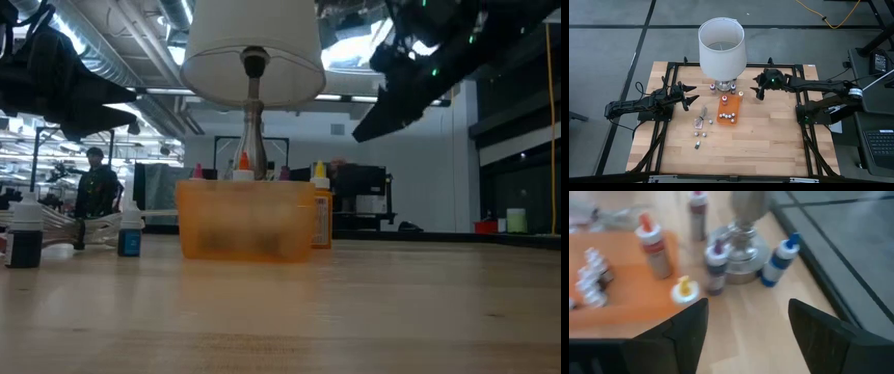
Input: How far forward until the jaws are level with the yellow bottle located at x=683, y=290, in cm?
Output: 6.6 cm
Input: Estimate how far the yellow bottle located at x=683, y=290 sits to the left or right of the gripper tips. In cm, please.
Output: 6.2 cm left
